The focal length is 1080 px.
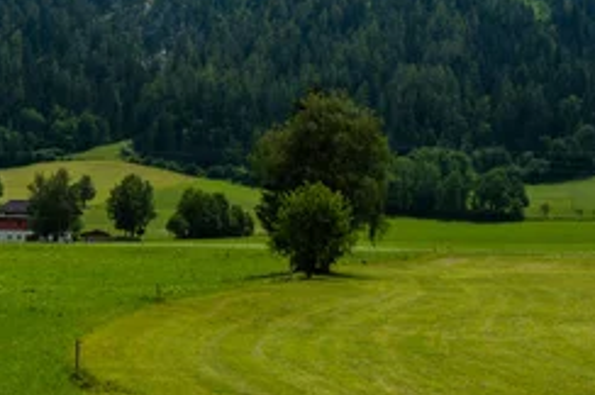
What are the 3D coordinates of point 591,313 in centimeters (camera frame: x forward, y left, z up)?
(5585, -1525, -603)

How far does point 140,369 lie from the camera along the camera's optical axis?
3693cm

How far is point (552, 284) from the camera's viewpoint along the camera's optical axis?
74466mm

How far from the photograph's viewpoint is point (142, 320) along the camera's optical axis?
5056 cm

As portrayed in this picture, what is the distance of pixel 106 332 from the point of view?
46017 mm

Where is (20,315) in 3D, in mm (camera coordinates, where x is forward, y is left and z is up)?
(49830, 12664, -5430)

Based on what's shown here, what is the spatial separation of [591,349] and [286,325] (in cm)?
1434

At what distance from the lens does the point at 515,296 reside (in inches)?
2583

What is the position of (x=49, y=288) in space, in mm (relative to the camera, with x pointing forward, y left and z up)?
(63463, 14430, -5354)

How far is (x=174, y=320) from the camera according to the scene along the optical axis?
5088cm

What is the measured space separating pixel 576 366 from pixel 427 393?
788cm

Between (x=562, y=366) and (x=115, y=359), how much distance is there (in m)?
15.8

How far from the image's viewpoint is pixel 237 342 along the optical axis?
44214mm

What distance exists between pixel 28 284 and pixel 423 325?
90.1 ft

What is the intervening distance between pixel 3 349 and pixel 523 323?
24.7m

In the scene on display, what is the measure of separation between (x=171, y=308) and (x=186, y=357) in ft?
52.4

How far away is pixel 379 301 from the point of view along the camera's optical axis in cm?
6182

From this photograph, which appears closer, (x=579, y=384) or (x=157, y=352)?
(x=579, y=384)

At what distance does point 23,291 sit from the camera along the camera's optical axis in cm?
6117
